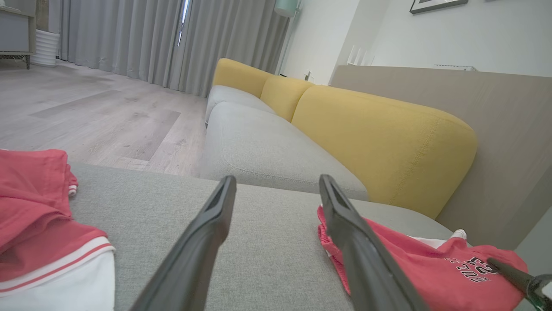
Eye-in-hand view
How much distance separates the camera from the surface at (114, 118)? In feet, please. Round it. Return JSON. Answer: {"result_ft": 5}
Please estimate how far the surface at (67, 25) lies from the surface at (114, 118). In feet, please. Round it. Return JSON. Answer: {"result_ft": 8}
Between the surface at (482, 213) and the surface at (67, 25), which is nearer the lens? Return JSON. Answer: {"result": "surface at (482, 213)"}
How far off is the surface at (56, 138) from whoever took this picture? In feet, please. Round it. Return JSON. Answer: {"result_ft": 3}
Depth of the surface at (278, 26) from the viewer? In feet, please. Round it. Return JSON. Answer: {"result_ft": 11}
